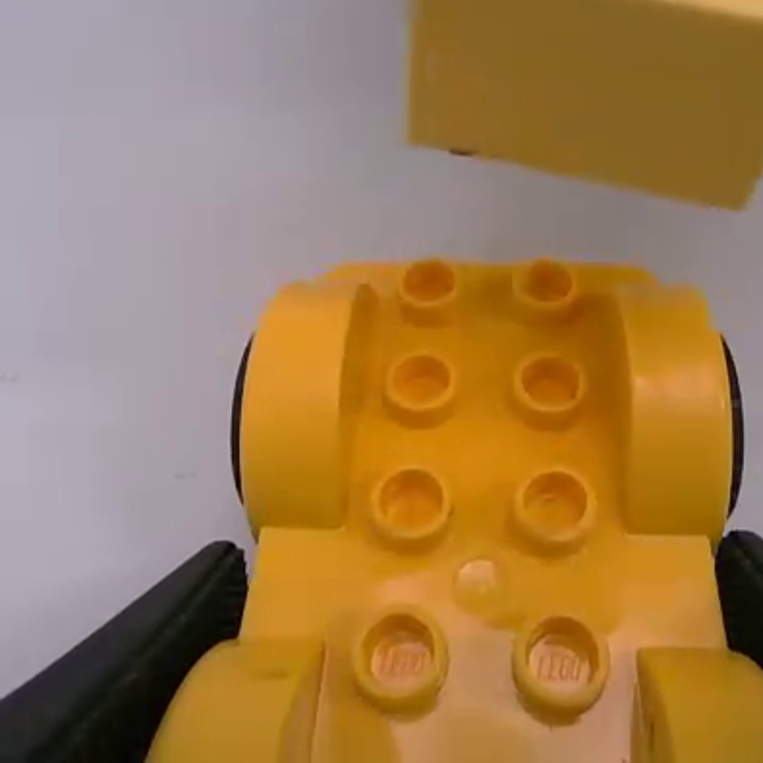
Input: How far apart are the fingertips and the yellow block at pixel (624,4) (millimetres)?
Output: Approx. 69 mm
